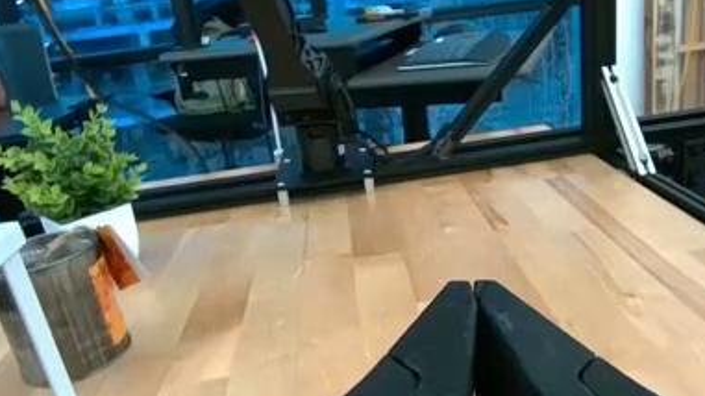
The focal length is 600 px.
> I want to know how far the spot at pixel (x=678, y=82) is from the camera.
Roughly 135 in
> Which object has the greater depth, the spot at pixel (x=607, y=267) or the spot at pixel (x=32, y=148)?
The spot at pixel (x=32, y=148)
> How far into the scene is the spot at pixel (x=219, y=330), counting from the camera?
Roughly 20 in
